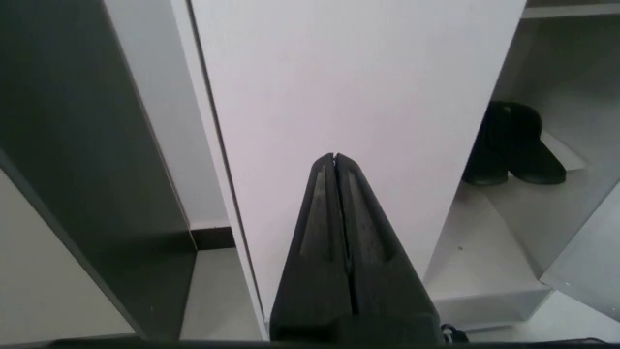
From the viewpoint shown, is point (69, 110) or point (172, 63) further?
point (172, 63)

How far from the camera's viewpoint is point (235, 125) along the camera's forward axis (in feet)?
0.900

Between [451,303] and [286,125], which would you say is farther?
[451,303]

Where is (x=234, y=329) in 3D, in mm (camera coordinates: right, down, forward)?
(-141, 284, 595)

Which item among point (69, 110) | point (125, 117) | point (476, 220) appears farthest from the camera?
point (476, 220)

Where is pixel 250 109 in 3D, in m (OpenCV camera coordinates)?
(-0.049, -0.058, 0.265)

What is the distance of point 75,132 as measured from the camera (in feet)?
1.145

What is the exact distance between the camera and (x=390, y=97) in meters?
0.266

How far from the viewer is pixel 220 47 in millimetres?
231

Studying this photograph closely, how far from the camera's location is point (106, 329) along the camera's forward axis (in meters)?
0.446

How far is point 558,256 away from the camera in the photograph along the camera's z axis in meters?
0.473

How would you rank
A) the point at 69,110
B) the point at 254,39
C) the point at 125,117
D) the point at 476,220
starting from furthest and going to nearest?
the point at 476,220 > the point at 125,117 > the point at 69,110 > the point at 254,39

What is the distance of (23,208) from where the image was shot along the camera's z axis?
0.299m

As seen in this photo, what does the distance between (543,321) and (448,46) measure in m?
0.624

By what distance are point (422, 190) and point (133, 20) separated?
442 mm

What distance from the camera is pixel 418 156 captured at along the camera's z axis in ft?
1.014

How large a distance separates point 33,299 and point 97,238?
4.51 inches

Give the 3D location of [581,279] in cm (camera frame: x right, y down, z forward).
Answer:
(40.2, 14.9, 46.2)

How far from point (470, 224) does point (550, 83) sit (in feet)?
0.893

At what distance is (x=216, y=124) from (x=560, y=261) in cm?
53.0

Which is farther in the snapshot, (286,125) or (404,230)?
(404,230)

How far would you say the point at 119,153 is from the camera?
17.15 inches

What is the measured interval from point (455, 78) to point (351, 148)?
0.105 m
